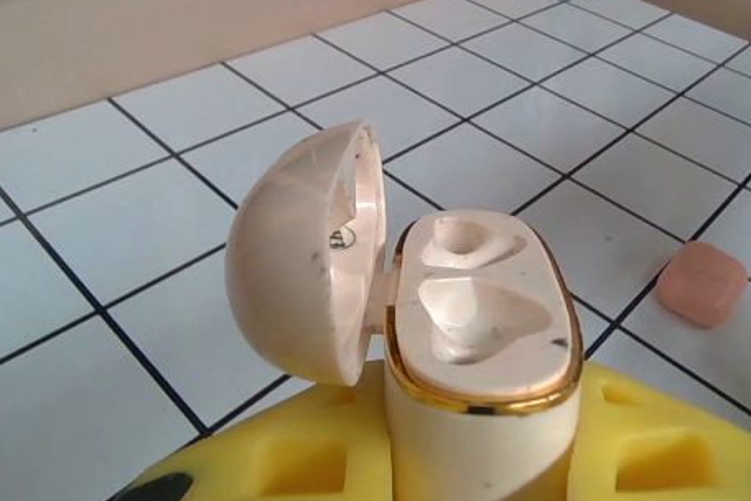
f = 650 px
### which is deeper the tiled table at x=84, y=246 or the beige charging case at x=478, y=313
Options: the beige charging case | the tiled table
the tiled table

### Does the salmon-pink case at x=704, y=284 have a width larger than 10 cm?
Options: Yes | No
No

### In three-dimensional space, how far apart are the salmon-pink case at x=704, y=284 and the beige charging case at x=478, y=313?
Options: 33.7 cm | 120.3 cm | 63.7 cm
33.7 cm

